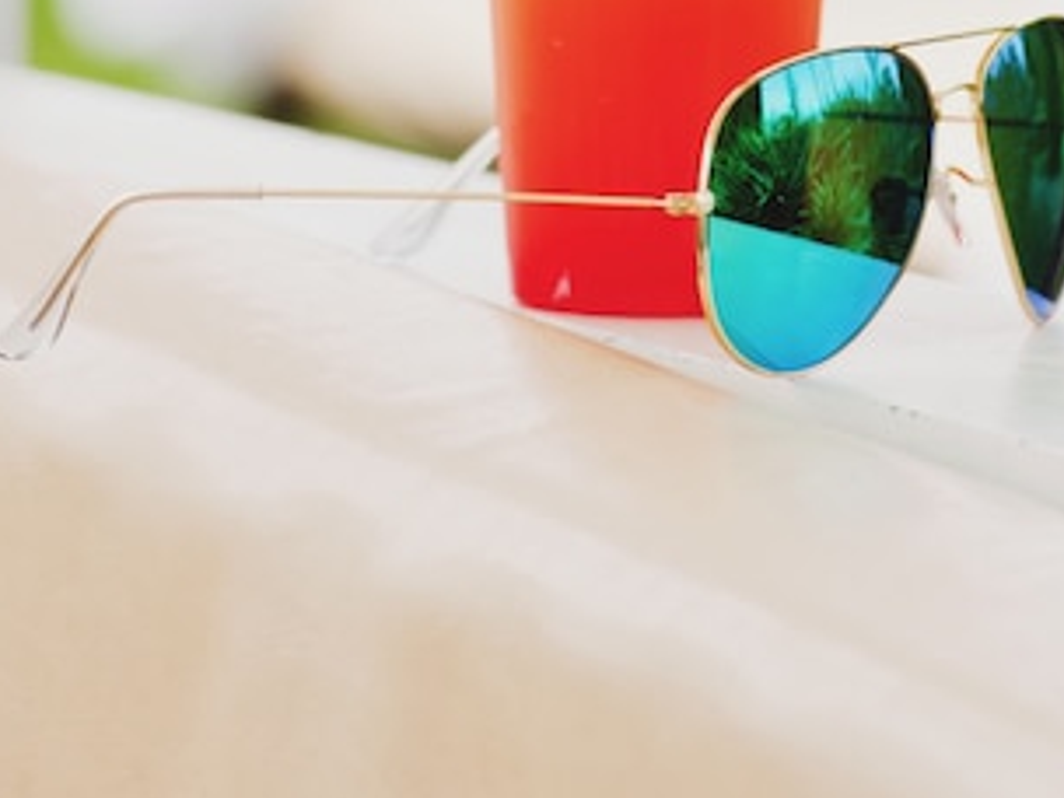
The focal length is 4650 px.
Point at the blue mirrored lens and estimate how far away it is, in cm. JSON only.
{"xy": [813, 204], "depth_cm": 75.8}
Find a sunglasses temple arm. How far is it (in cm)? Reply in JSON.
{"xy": [82, 257], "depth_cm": 78.7}
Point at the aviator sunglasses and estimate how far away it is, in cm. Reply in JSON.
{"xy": [789, 187], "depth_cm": 75.5}
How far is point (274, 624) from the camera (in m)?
0.72
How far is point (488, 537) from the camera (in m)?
0.71
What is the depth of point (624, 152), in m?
0.82
